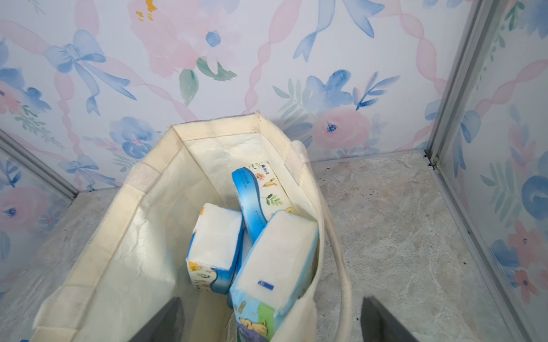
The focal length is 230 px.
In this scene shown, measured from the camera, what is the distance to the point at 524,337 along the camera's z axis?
329 mm

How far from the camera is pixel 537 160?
1.018 feet

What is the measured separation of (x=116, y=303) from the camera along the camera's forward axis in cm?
23.7

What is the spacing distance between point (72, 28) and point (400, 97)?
28.35 inches

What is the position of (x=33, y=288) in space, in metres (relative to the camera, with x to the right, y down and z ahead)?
(-0.629, 0.290, 0.582)

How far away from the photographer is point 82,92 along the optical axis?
1.900 ft

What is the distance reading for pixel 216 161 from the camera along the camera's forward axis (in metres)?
0.386

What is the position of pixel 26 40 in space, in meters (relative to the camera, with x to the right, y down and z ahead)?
(-0.540, -0.264, 0.510)

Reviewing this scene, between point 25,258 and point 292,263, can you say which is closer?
point 292,263

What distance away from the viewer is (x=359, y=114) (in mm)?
558

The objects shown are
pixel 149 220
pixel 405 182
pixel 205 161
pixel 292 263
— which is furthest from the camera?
pixel 405 182

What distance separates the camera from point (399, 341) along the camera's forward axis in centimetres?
6.5

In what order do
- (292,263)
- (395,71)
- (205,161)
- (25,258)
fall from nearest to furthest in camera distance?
(292,263) < (205,161) < (395,71) < (25,258)

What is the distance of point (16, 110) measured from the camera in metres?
0.631

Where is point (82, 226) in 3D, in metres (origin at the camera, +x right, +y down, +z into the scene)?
(-0.595, 0.162, 0.702)

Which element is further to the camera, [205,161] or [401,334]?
[205,161]

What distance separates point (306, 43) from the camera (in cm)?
46.6

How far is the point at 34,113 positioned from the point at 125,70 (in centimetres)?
33.3

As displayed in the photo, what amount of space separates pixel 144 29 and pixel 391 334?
0.600m

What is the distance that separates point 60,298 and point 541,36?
0.629 m

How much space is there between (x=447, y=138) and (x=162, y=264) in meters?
0.635

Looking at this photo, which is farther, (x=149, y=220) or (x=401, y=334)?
(x=149, y=220)

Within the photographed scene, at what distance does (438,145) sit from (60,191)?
1.211m
